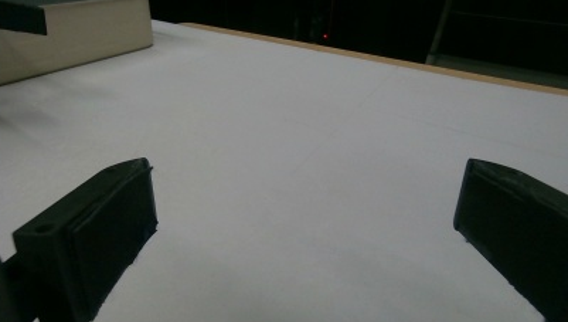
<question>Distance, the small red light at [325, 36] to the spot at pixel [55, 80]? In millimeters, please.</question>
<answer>roughly 1863 millimeters</answer>
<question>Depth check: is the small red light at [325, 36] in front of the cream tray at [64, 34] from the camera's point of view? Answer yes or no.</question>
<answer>no</answer>
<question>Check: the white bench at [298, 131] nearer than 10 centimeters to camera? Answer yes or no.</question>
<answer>no</answer>
